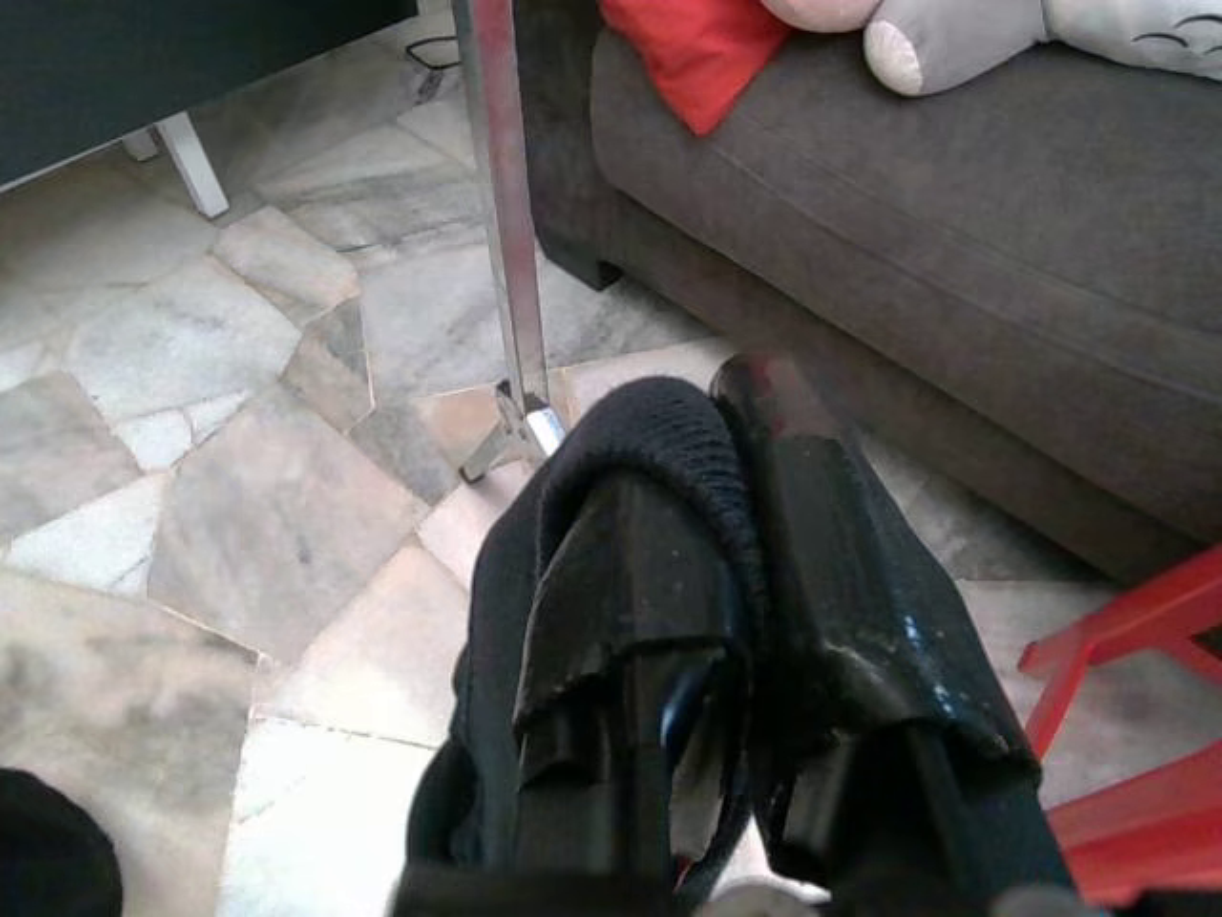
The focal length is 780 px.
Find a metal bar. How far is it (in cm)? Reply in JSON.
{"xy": [503, 195], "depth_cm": 40.7}
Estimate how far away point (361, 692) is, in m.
0.77
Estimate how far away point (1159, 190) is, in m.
0.56
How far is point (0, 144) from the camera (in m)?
0.90
